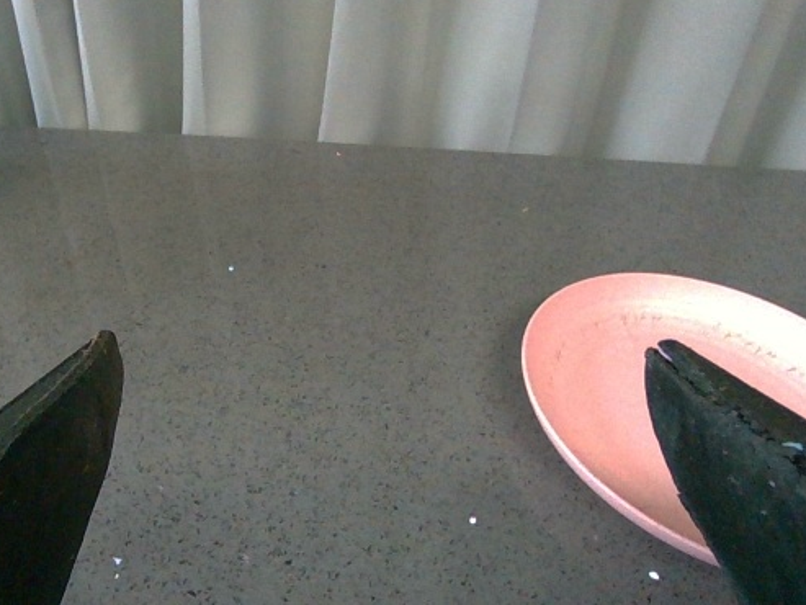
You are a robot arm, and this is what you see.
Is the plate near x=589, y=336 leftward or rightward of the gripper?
Right
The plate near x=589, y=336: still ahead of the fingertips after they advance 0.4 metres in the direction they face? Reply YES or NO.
NO
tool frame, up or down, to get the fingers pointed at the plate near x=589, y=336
Down
